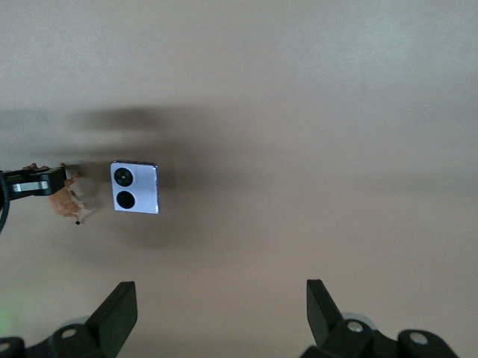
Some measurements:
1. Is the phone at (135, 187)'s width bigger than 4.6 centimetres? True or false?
true
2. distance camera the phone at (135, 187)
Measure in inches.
18.2 inches
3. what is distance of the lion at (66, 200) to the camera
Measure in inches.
18.1 inches
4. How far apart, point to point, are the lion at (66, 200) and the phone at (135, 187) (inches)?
4.5 inches
